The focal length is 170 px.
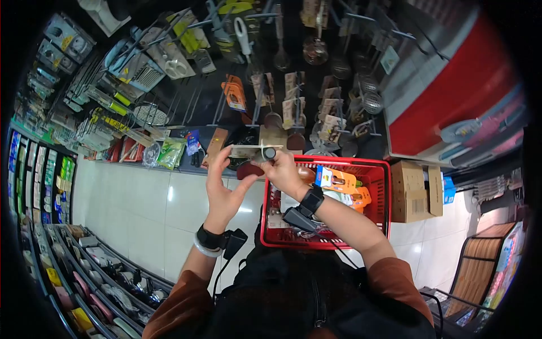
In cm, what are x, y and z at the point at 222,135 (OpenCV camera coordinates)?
(-35.0, -22.5, 122.5)

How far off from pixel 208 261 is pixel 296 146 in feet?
2.16

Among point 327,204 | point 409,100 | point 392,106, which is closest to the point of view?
point 327,204

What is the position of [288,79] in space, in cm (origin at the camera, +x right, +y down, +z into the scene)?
(6.6, -32.2, 58.6)

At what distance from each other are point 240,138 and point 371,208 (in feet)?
3.01

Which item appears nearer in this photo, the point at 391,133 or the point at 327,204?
the point at 327,204

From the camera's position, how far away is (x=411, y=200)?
43.2 cm

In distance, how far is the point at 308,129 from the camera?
3.502 feet

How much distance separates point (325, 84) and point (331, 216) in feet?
1.64

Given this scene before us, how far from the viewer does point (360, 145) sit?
2.386 ft

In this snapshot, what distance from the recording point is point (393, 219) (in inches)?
19.32

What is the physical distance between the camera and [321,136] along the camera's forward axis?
614 millimetres

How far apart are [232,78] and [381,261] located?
27.80 inches

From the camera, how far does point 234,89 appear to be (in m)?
0.60

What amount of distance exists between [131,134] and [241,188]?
100.8 cm

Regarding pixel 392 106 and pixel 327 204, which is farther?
pixel 392 106

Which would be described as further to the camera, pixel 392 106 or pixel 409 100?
pixel 392 106

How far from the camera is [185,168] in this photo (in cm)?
120.9

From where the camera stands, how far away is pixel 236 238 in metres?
0.31

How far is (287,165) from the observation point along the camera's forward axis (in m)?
0.34

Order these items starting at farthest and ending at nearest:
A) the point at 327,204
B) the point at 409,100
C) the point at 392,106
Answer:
the point at 392,106
the point at 409,100
the point at 327,204

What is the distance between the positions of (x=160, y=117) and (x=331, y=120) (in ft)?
2.64

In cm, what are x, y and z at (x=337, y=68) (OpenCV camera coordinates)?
(22.6, -32.8, 48.8)
